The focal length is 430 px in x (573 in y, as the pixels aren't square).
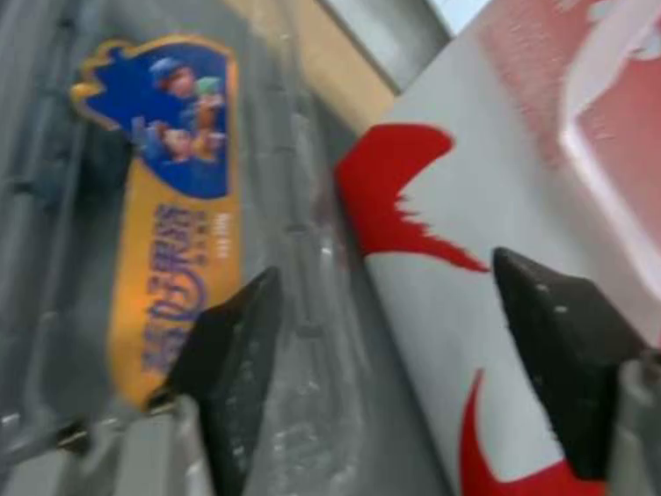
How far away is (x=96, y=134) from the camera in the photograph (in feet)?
0.590

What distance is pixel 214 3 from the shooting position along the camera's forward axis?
373 millimetres

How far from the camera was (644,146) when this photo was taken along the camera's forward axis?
0.677 feet

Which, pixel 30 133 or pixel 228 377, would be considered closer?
pixel 228 377

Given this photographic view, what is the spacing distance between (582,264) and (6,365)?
250mm

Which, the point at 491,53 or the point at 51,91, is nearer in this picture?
the point at 51,91

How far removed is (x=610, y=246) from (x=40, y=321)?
0.824ft

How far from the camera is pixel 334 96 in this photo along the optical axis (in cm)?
50.1

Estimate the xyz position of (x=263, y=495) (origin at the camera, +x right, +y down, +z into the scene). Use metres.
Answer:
(-0.027, 0.076, 0.174)

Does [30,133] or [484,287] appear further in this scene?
[484,287]

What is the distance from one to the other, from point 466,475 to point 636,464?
19.7 centimetres

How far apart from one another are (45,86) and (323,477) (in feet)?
0.587

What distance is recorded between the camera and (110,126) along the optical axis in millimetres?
179

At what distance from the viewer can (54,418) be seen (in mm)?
131

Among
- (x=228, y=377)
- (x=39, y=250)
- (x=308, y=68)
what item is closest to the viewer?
(x=228, y=377)

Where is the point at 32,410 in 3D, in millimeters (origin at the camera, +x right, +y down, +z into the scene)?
(-87, 36, 128)

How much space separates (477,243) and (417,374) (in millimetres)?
80

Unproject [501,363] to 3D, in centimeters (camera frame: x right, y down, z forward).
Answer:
(10.2, 5.2, 25.0)

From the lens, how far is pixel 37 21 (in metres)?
0.203

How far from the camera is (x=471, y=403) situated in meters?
0.262

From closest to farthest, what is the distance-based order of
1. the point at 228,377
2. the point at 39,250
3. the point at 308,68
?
the point at 228,377, the point at 39,250, the point at 308,68

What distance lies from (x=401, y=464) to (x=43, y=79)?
23.4 centimetres

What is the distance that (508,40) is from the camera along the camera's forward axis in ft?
0.882
